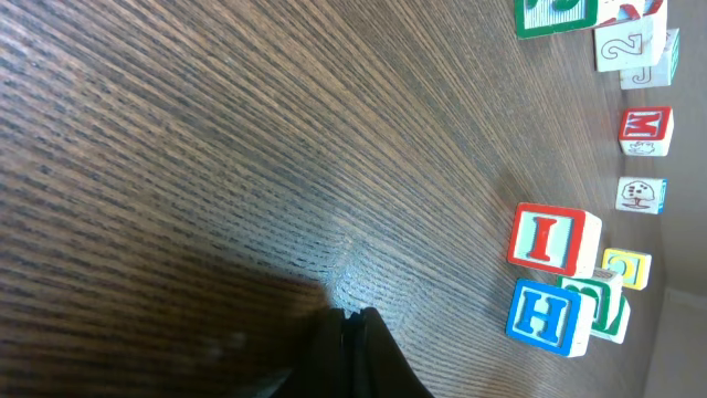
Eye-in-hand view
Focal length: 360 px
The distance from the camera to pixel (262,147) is 7.7 cm.
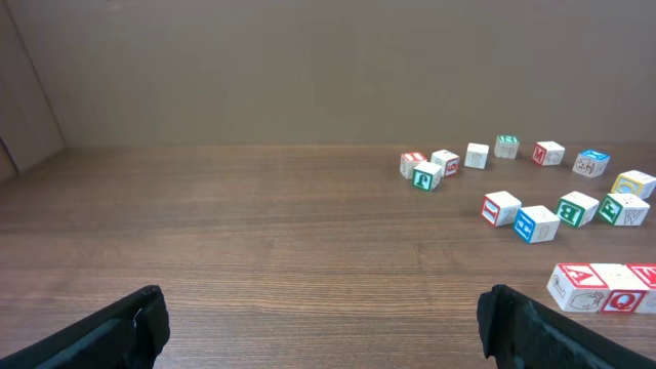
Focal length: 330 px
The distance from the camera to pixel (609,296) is 27.8 cm.
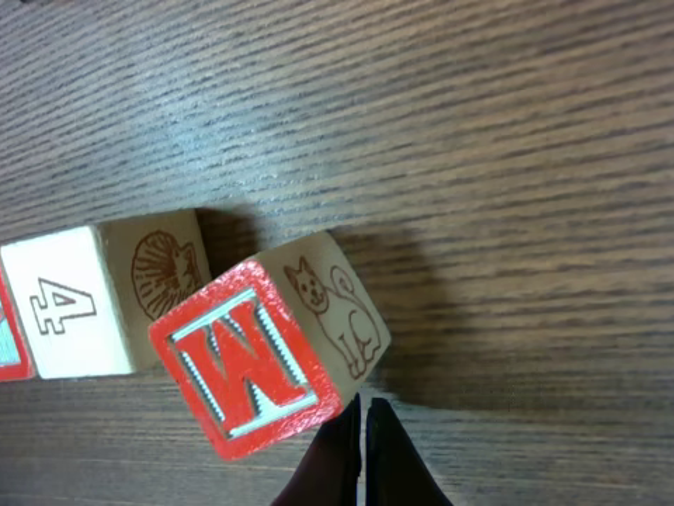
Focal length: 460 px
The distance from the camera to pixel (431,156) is 9.0 cm.
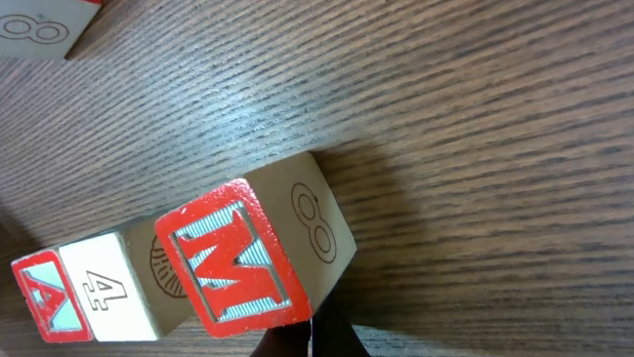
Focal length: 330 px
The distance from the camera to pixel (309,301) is 6.1 cm.
